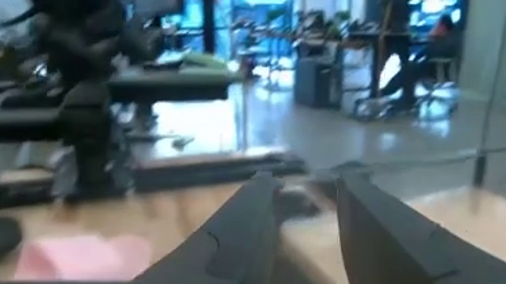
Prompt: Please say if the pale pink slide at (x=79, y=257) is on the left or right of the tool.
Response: left

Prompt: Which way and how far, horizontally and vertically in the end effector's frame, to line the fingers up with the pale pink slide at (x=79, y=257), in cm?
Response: 20.1 cm left / 23.5 cm down

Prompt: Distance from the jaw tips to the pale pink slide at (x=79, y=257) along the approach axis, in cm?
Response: 25.9 cm

